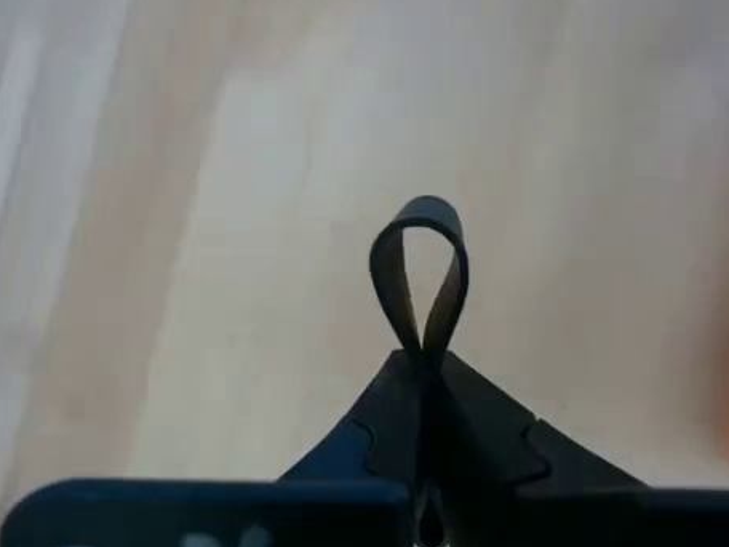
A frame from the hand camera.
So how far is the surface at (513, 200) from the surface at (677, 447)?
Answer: 13.3 cm.
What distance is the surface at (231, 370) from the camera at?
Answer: 22.1 cm.
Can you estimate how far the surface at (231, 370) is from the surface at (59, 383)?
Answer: 7.4 cm.
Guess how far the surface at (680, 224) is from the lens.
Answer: 22.8 cm.
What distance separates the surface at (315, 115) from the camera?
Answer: 22.0 cm.
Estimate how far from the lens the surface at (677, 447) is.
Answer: 23.0 cm.
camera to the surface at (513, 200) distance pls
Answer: 22.5 cm.
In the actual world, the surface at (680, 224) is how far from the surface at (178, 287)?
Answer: 22.0 cm.
